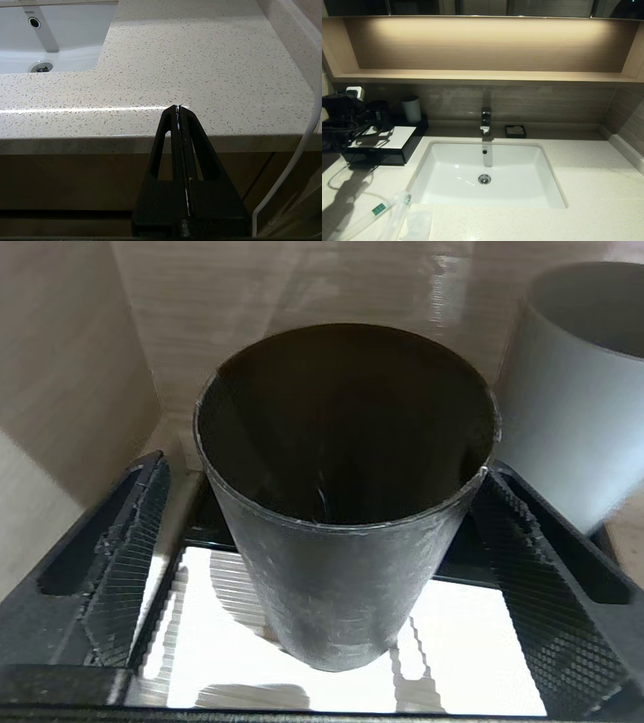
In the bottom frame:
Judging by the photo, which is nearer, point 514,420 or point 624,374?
point 624,374

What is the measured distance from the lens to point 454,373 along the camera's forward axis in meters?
0.085

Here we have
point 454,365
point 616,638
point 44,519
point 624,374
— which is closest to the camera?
point 616,638

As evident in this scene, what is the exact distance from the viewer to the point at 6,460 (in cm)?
16.7

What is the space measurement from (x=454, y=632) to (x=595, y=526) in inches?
3.26

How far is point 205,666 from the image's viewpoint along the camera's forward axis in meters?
0.172

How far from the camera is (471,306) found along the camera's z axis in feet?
0.756

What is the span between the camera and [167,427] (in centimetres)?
30.6

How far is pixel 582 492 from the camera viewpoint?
7.20 inches

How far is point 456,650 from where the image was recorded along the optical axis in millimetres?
183

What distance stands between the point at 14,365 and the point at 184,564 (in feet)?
0.366

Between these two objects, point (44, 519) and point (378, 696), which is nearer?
point (378, 696)

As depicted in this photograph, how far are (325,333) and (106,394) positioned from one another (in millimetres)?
189

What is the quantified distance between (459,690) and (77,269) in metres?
0.252

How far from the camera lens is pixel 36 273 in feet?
0.566

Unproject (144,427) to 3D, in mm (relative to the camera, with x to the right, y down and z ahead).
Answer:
(-119, -36, 283)

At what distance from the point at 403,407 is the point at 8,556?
177mm

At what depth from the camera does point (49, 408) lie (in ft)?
0.620

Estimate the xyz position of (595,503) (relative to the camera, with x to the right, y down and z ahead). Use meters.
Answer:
(0.111, 0.009, 0.188)

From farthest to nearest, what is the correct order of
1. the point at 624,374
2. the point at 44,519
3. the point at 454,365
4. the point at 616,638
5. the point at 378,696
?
the point at 44,519 > the point at 378,696 > the point at 624,374 > the point at 454,365 > the point at 616,638

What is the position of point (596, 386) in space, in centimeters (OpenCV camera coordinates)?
(8.8, -3.1, 14.8)

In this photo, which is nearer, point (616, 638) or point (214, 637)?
point (616, 638)

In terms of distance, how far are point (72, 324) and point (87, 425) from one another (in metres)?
0.051
